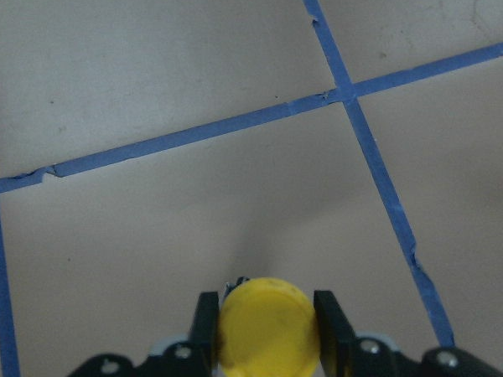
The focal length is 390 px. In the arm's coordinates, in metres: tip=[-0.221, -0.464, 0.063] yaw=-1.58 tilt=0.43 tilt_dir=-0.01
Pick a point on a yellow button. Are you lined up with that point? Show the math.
Yellow button: at (267, 322)
Where the gripper would land: (265, 317)
Gap right in the picture ≈ -0.001 m
Gap up in the picture ≈ -0.002 m
Picture right, in the arm's axes = (cos(yaw), sin(yaw)) = (cos(-1.58), sin(-1.58)) = (-0.009, -1.000)
Picture up, in the arm's axes = (-sin(yaw), cos(yaw)) = (1.000, -0.009)
Move = gap right × picture right + gap up × picture up = -0.001 × (-0.009, -1.000) + (-0.002) × (1.000, -0.009) = (-0.002, 0.001) m
Goal = tip + move = (-0.221, -0.464) + (-0.002, 0.001) = (-0.223, -0.463) m
Distance to move = √((-0.002)² + 0.001²) = 0.002 m
Lined up (within 0.02 m)? 0.002 < 0.02, so yes
